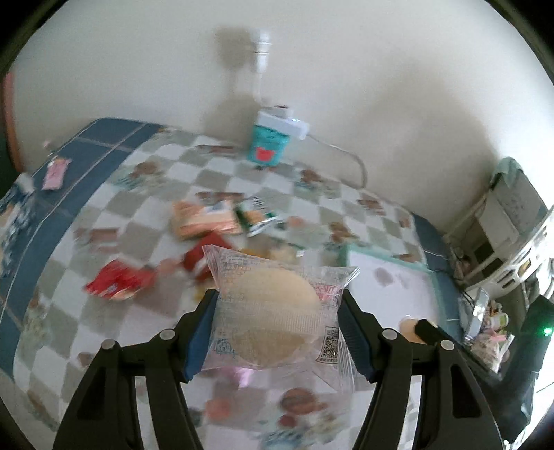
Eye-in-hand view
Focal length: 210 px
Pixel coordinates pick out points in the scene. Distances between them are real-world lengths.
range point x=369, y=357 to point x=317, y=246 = 12.9 in.
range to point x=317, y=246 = 15.3 in.
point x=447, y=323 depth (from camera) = 15.1 in.
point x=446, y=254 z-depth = 22.4 in.
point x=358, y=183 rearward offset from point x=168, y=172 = 8.0 in.
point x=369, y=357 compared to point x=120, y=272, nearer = Point x=369, y=357.
